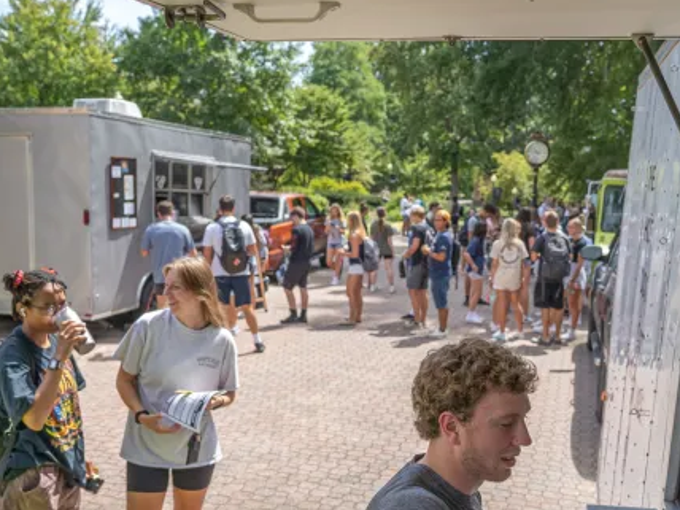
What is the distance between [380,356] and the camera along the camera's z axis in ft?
35.3

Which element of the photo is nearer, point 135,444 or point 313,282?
point 135,444

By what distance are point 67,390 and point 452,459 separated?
252 cm

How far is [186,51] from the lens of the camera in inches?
927

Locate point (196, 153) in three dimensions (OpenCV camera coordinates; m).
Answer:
(-2.41, -1.69, 13.48)

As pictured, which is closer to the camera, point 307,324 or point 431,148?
point 307,324

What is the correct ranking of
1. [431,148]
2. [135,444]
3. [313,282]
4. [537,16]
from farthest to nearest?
[431,148] > [313,282] > [135,444] > [537,16]

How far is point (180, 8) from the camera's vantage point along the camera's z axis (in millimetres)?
2900

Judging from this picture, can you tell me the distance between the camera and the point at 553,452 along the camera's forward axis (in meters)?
7.27

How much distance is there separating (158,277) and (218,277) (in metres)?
0.81

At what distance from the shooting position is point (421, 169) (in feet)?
152

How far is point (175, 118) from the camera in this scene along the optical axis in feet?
79.2

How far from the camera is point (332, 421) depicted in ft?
25.8

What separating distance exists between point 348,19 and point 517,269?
27.3ft

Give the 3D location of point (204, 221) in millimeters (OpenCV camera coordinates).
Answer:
(-2314, -554, 13618)

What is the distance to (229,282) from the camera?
1037 centimetres

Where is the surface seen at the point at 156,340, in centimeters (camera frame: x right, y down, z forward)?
(-90, 43, 389)

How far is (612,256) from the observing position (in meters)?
9.87

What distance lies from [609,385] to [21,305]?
3.92m

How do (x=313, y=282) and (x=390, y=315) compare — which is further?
(x=313, y=282)

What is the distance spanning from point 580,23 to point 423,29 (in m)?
0.61

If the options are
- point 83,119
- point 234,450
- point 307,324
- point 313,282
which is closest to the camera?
point 234,450

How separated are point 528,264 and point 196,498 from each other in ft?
28.6
